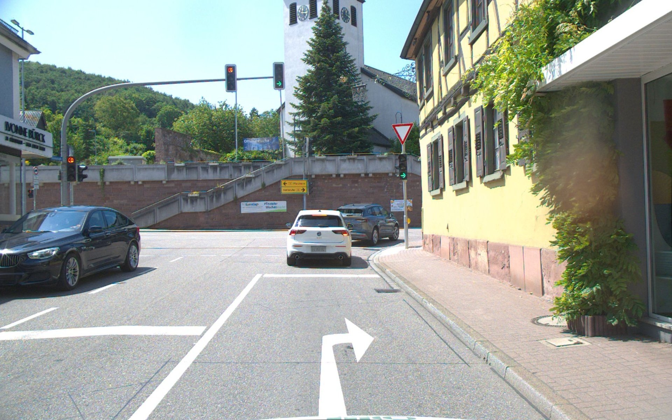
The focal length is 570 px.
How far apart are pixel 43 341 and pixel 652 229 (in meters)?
6.79

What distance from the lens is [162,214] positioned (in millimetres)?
43137

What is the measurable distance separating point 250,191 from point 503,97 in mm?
38437

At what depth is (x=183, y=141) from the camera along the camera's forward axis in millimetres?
55161

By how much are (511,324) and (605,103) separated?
2.61 meters

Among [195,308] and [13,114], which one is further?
[13,114]

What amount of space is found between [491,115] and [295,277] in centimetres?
529

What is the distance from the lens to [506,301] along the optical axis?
8219 mm

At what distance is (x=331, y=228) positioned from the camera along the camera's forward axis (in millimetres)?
14639

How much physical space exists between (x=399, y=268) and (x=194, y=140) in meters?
53.2

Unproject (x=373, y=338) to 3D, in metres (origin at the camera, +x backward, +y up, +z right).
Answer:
(-6.72, -1.49, 0.38)

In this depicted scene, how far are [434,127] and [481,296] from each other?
8.60m

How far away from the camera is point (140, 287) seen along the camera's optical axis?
435 inches

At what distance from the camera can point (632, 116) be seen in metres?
5.98

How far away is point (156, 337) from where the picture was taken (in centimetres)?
653

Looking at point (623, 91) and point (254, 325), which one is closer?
point (623, 91)

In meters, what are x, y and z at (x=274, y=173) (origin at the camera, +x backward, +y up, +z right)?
(-43.47, 2.47, -5.11)

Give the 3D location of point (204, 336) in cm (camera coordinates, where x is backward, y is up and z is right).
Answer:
(-654, -143, -158)

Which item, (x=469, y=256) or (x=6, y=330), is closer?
(x=6, y=330)

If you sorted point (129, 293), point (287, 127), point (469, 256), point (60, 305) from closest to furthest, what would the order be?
point (60, 305) → point (129, 293) → point (469, 256) → point (287, 127)

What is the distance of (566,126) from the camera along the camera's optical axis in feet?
21.1

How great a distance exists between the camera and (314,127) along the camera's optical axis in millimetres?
48941

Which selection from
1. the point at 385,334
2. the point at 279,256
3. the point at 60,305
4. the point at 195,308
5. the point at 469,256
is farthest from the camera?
the point at 279,256
